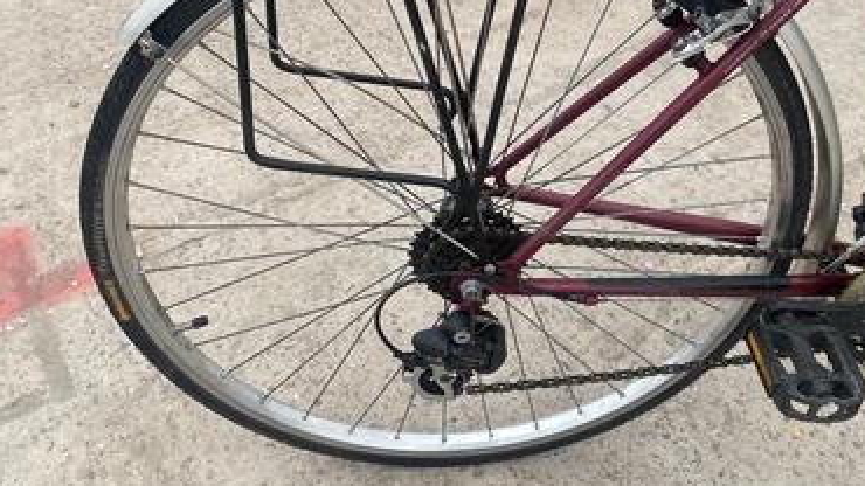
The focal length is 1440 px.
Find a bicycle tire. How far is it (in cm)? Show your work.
Pixel: (361, 237)
Edges: (87, 251), (803, 117)
Size in the image = √((803 - 87)² + (251 - 117)²) = 728 px
Real size ≈ 77.4 cm
Depth = focal length · real size / size in the image = 1440 · 77.4 / 728 = 153.1 cm
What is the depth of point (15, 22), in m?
1.87
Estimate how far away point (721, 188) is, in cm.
171.5
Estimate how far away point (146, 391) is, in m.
1.43
